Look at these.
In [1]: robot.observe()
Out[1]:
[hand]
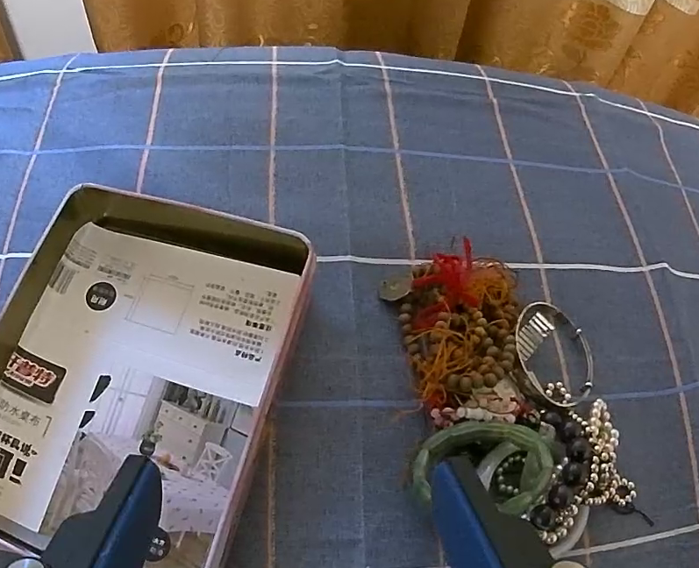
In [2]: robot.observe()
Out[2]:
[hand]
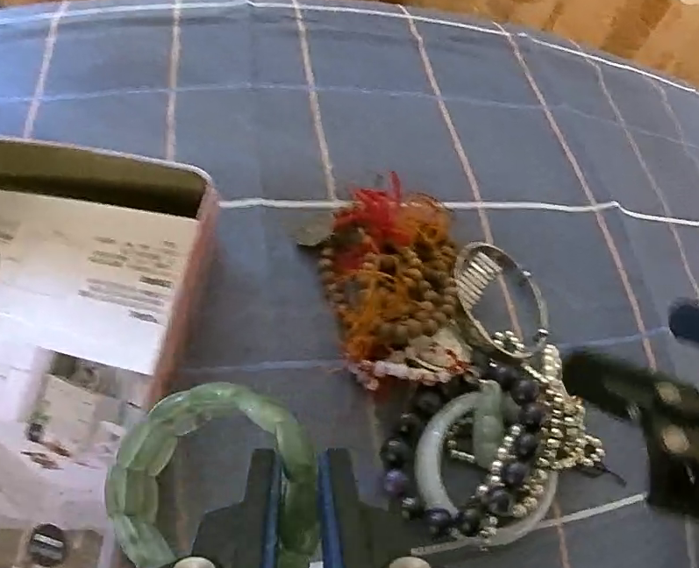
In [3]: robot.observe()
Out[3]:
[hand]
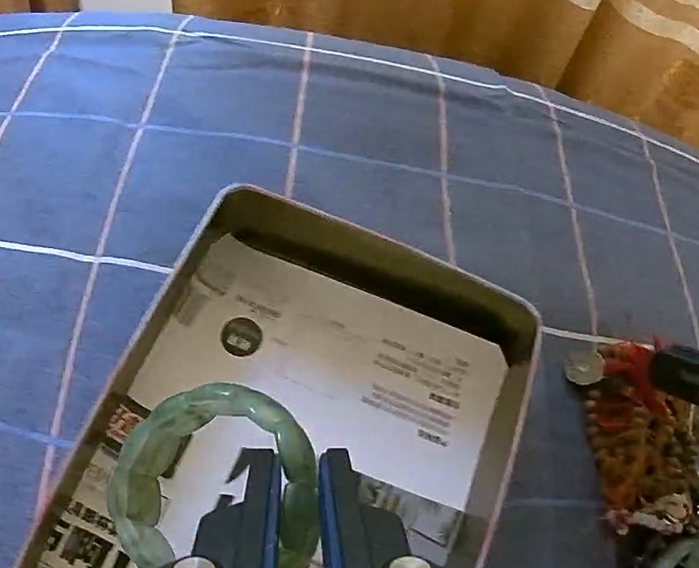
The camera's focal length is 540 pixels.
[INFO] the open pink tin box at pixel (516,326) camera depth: 235 millimetres
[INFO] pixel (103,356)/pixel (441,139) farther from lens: pixel (441,139)
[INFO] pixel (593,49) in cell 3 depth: 677 millimetres
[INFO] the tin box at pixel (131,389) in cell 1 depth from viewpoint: 275 millimetres
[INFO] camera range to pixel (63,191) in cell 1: 332 millimetres
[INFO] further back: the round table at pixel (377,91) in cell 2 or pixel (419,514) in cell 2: the round table at pixel (377,91) in cell 2
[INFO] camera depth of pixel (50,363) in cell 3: 215 millimetres
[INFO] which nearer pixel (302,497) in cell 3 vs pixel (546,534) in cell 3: pixel (302,497) in cell 3
